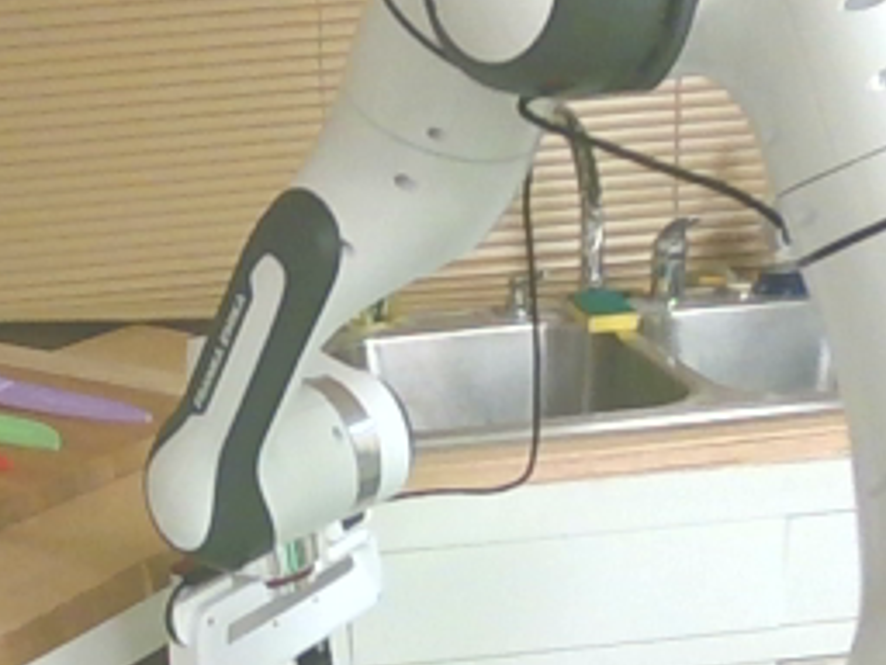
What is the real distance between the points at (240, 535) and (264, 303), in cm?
14.7
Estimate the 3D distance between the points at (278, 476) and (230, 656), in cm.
19.7
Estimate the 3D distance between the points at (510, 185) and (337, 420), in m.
0.20
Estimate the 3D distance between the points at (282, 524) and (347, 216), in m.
0.20
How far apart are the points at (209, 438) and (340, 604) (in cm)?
28.6
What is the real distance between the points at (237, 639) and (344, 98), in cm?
40.6
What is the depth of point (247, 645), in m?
0.98
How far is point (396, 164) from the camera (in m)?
0.69
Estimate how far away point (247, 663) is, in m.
0.98
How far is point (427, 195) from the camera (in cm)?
69.8
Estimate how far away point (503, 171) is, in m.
0.70
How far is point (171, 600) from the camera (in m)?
0.94
